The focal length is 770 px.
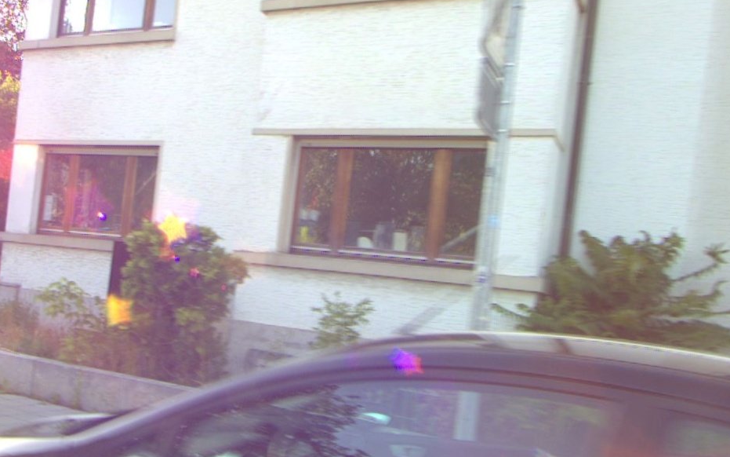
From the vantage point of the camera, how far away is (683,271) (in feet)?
27.6

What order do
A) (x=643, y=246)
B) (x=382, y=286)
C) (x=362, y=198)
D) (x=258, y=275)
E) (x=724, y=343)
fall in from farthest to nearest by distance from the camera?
1. (x=362, y=198)
2. (x=258, y=275)
3. (x=382, y=286)
4. (x=643, y=246)
5. (x=724, y=343)

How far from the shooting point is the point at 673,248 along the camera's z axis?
790cm

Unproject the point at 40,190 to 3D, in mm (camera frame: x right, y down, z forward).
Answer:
(-5192, -613, 11899)

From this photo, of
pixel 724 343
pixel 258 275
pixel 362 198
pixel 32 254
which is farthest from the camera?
pixel 362 198

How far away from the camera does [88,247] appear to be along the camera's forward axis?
11.2 meters

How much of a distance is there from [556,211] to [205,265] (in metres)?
3.91

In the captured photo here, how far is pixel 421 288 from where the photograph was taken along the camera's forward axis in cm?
864

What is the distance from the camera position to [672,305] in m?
8.02

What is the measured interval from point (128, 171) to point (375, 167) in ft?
14.5

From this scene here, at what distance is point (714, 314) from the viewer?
24.6 feet

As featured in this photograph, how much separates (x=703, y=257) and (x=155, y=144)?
7060 millimetres

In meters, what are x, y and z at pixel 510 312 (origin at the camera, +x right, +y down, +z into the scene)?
(1.48, 0.84, 8.28)

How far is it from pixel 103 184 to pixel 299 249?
19.0 feet

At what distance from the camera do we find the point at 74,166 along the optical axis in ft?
38.5

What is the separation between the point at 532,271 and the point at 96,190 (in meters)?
8.47

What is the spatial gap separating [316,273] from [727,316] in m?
4.15

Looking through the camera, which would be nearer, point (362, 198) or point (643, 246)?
point (643, 246)

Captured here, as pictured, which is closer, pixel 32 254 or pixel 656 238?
pixel 656 238

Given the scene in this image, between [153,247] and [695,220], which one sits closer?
[153,247]

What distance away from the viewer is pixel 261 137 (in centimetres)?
954

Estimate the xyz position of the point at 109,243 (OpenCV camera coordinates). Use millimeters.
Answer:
(-3791, 187, 11111)

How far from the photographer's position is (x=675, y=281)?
27.6ft
